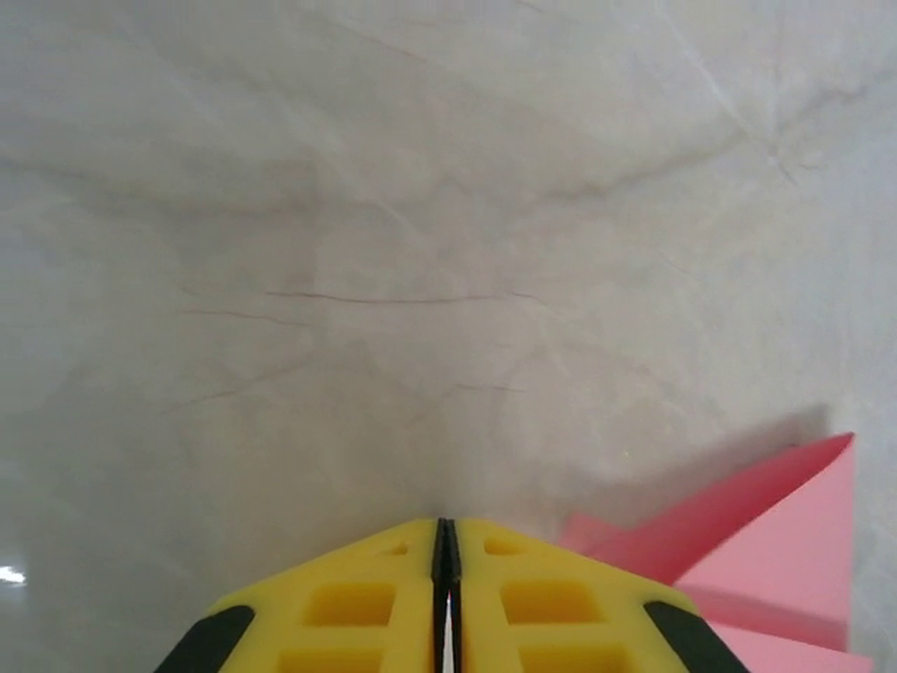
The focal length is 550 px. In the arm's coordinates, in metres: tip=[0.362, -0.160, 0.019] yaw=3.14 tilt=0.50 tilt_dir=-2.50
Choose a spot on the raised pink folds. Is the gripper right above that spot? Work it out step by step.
Raised pink folds: at (785, 548)
Spot straight below the gripper: (441, 542)
Error right in the picture ≈ 0.077 m
Error up in the picture ≈ -0.015 m
Picture right, in the arm's axes = (cos(yaw), sin(yaw)) = (cos(3.14), sin(3.14)) = (-1.000, 0.002)
Picture up, in the arm's axes = (-sin(yaw), cos(yaw)) = (-0.002, -1.000)
Move = error right * picture right + error up * picture up = 0.077 * (-1.000, 0.002) + (-0.015) * (-0.002, -1.000) = (-0.077, 0.015) m
New position = tip + move = (0.362, -0.160) + (-0.077, 0.015) = (0.285, -0.145) m
Length of the move = sqrt((-0.077)^2 + 0.015^2) = 0.078 m
Lined up (within 0.02 m)? 0.078 >= 0.02, so no
